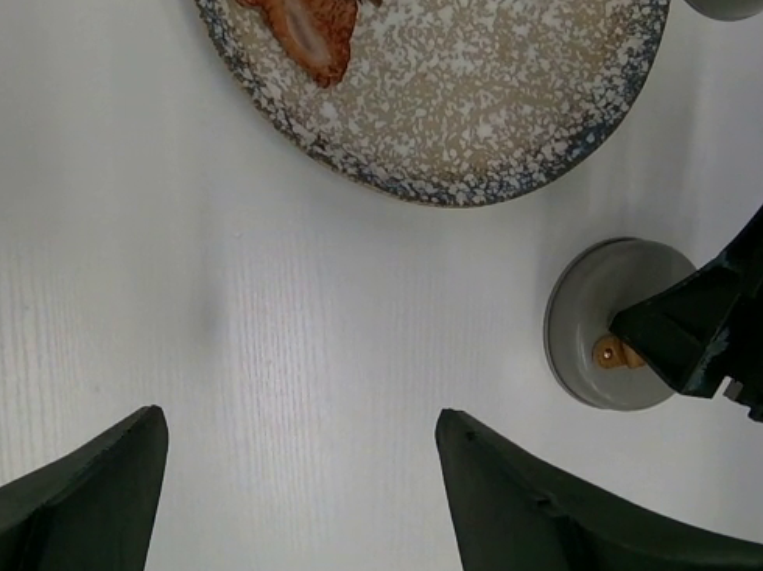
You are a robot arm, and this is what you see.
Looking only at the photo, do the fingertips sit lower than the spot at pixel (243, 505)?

No.

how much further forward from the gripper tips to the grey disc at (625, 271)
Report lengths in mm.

Along where the gripper points, the separation between its tips and the grey disc at (625, 271) is 187 millimetres.

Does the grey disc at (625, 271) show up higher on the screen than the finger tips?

Yes.

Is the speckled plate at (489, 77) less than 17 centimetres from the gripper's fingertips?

no

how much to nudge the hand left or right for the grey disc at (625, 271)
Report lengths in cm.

I need to move sideways to line up with the grey disc at (625, 271), and the move is 18.7 centimetres right.

